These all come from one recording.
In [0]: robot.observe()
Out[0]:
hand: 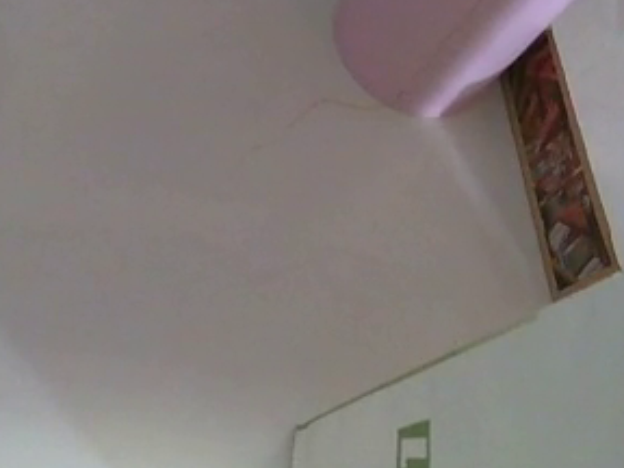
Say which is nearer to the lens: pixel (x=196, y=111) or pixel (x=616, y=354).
pixel (x=616, y=354)
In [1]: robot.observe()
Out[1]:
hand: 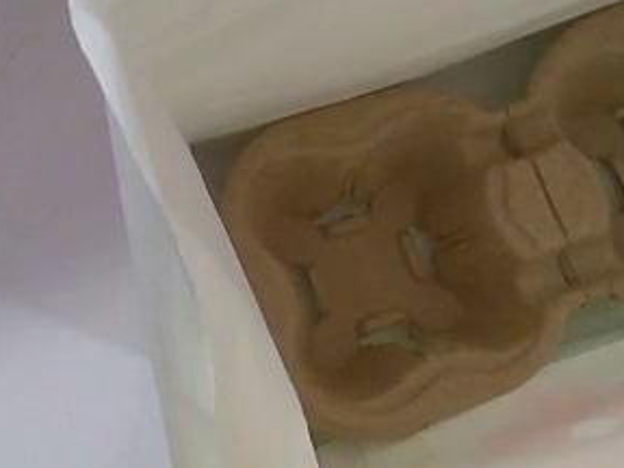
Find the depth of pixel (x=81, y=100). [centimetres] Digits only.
31.7
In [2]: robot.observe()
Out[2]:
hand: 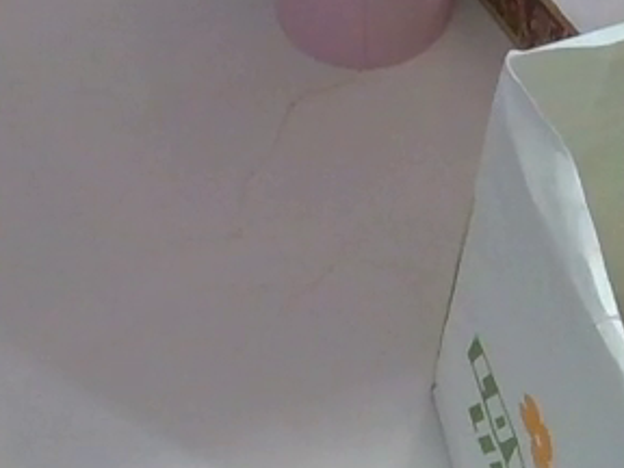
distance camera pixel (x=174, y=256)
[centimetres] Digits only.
44.7
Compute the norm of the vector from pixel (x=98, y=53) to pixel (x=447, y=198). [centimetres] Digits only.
22.8
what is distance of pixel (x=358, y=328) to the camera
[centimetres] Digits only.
42.4
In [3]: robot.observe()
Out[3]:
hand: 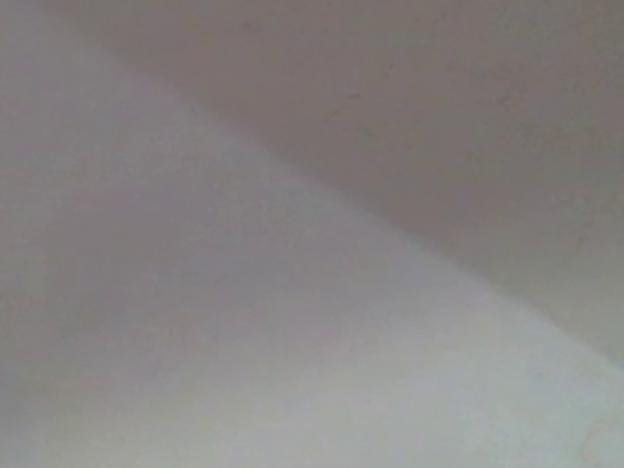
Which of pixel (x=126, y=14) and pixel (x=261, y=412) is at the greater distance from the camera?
pixel (x=126, y=14)
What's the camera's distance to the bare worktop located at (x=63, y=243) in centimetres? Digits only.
30.5
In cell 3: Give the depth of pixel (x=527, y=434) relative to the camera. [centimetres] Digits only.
27.1
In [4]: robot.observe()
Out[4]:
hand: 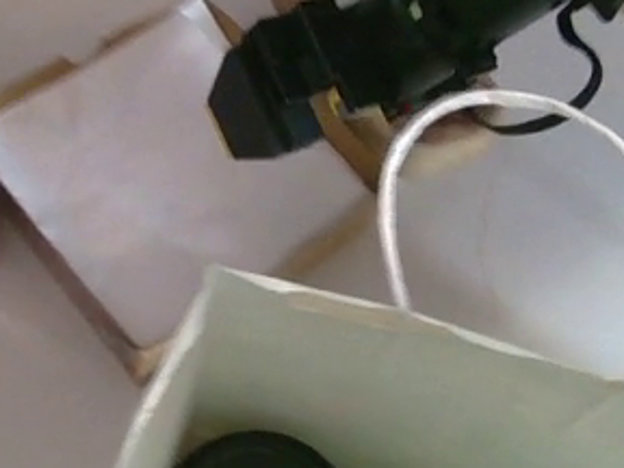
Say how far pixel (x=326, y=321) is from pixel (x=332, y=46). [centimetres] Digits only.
15.9
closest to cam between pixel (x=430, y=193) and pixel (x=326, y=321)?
pixel (x=326, y=321)
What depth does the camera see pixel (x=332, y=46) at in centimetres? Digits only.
40.8
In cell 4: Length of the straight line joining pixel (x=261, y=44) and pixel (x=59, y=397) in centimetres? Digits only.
25.6
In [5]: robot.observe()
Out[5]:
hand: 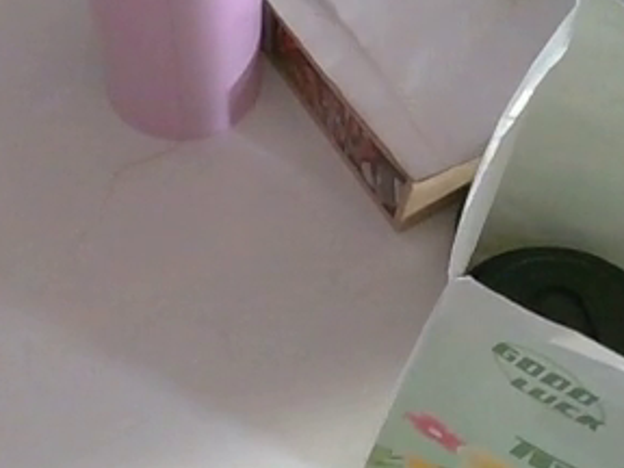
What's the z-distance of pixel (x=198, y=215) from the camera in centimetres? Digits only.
51.7
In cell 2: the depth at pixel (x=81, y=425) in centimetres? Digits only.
40.8
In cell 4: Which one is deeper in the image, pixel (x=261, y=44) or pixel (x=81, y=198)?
pixel (x=81, y=198)
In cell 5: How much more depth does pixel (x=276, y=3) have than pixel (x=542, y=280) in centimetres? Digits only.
19.9
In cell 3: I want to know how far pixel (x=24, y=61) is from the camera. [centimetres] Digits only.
32.9
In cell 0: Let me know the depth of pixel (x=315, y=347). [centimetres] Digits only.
43.7
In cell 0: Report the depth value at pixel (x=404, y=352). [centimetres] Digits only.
45.4
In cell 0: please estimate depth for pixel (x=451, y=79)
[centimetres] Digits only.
48.6
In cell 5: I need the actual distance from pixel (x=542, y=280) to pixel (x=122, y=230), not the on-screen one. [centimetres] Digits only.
25.9
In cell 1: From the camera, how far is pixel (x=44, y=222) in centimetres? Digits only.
31.6
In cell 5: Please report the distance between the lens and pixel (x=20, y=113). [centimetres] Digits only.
54.5
